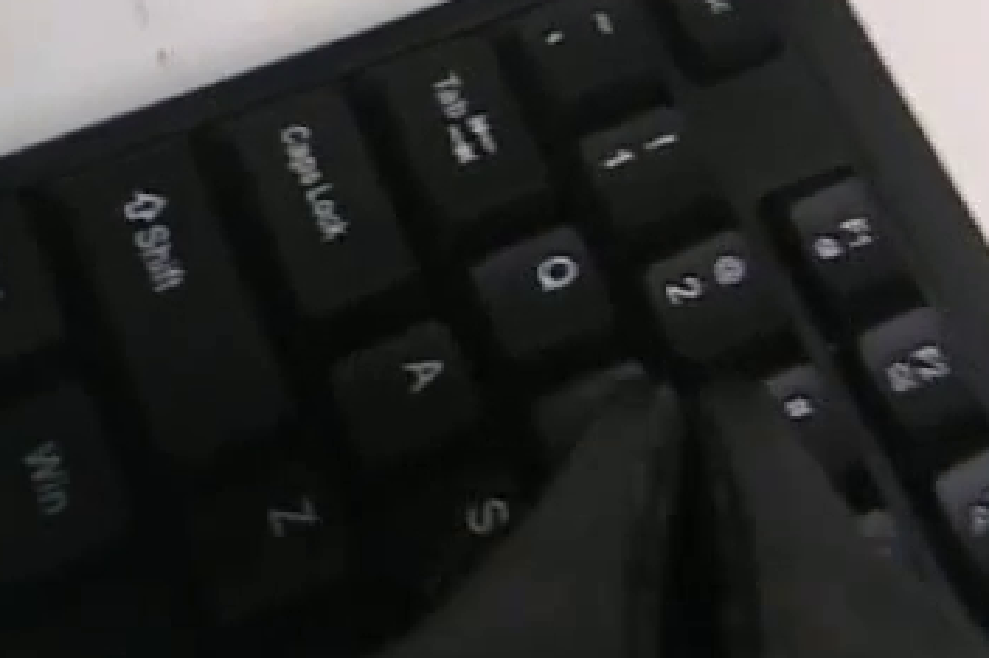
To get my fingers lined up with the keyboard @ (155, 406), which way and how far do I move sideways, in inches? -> Something like 2.2 inches to the left.
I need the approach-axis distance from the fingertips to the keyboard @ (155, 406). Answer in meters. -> Approximately 0.034 meters.
